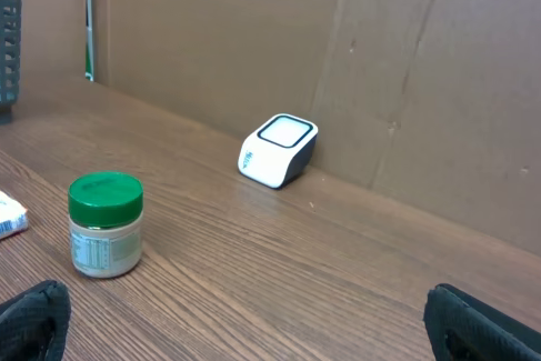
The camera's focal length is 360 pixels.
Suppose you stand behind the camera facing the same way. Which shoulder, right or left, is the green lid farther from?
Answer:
Right
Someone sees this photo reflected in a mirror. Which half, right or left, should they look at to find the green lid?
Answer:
Right
